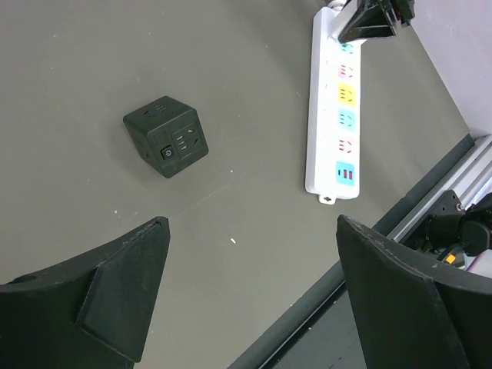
With respect to the gripper tips, the lateral displacement of the power strip at (334,130) is 11.9 cm to the right.
The distance between the lens and the power strip at (334,130) is 43.7 cm.
